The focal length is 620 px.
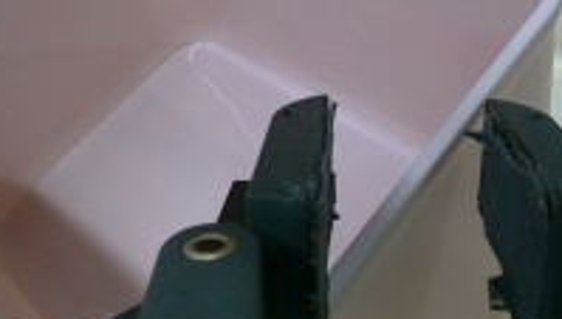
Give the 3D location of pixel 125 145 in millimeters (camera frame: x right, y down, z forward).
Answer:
(-72, -7, 300)

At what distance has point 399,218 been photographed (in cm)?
8.8

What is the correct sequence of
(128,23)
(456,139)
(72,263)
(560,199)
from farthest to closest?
(128,23) → (72,263) → (456,139) → (560,199)

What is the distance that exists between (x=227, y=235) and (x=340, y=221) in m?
0.17

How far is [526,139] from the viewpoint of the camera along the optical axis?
0.08 meters

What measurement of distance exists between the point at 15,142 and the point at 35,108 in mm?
17

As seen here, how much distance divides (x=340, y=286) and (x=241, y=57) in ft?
0.74

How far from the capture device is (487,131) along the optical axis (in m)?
0.09

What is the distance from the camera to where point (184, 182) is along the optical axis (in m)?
0.28

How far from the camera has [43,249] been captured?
0.28 metres

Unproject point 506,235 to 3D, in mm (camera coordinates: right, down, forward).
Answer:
(31, 10, 82)

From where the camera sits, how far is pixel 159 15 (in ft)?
0.99

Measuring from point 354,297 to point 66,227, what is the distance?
0.723 feet

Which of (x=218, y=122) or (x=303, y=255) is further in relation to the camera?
(x=218, y=122)

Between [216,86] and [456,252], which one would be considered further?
[216,86]

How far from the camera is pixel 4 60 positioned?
26.5 cm

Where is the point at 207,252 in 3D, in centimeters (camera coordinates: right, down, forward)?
(-0.8, 1.0, 7.2)

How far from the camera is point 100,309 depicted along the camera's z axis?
255 millimetres

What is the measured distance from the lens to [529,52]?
0.09 m

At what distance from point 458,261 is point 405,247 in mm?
39

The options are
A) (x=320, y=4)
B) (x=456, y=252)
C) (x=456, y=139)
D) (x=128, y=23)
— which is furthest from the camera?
(x=128, y=23)

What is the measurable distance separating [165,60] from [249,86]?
0.05 metres

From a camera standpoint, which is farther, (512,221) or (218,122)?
(218,122)
